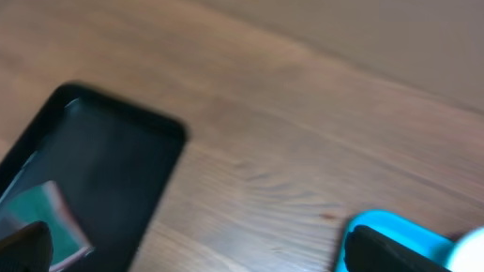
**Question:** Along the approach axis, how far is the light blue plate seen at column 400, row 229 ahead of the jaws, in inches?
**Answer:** 8.4 inches along the approach axis.

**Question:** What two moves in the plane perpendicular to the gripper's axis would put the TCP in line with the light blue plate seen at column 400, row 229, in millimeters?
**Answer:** You'd move 249 millimeters to the right and 203 millimeters down.

